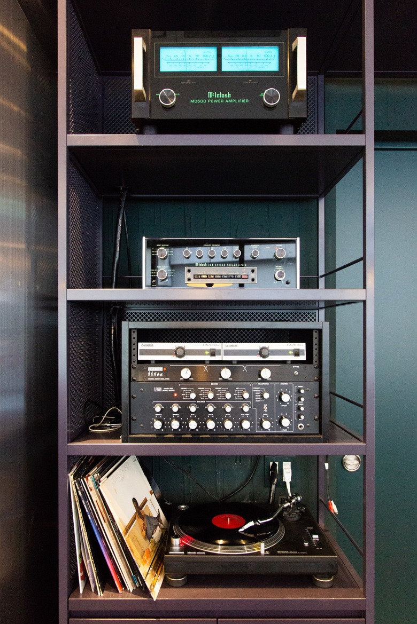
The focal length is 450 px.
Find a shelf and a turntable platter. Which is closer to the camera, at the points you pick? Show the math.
Shelf: at (212, 295), depth ~ 117.4 cm
Turntable platter: at (227, 527), depth ~ 131.2 cm
Comparison: 117.4 < 131.2
Answer: shelf
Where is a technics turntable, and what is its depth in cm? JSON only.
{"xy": [248, 542], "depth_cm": 124.3}
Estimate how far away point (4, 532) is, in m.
1.135
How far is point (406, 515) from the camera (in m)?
1.798
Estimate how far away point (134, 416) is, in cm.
121.0
